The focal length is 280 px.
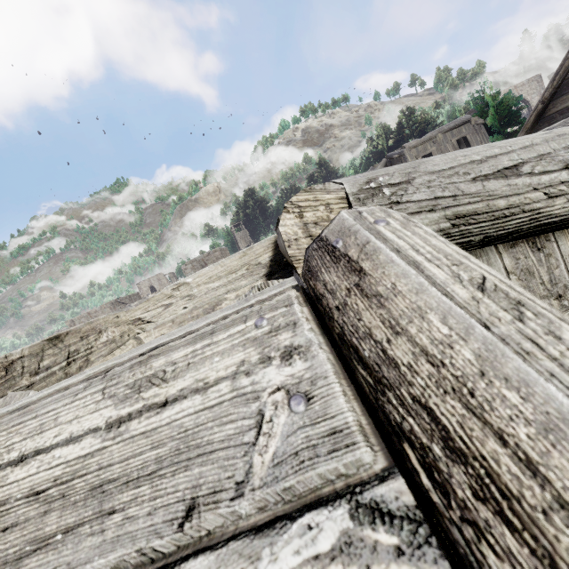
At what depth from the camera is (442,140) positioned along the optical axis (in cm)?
1783

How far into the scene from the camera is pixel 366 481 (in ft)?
1.58

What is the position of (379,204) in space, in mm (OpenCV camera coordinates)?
(352, -299, 1058)

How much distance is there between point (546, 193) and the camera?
1.05 metres

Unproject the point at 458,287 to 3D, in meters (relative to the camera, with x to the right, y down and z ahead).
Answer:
(0.34, 0.01, 0.55)

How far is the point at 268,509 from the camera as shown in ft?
1.65

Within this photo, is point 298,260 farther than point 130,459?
Yes

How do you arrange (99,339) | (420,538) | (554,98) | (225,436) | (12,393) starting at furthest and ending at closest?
(554,98) > (99,339) > (12,393) > (225,436) > (420,538)

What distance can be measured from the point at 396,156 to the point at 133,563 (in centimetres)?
2136

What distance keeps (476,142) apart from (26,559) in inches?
917

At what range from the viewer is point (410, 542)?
411 millimetres

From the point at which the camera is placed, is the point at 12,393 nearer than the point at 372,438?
No

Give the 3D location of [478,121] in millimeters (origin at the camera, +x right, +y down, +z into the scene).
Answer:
(13560, -11388, 19859)

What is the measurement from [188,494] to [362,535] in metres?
0.34

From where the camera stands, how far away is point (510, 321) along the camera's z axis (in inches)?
18.5

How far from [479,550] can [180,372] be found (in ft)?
2.39

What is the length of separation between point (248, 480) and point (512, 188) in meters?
1.26

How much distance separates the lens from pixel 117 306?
105ft

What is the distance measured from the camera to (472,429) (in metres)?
0.42

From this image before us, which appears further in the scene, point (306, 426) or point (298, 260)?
point (298, 260)

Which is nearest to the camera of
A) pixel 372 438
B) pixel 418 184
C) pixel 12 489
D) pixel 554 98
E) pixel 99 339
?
pixel 372 438

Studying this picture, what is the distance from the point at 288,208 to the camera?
1.09 metres

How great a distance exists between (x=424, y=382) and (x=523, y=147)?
1.13m
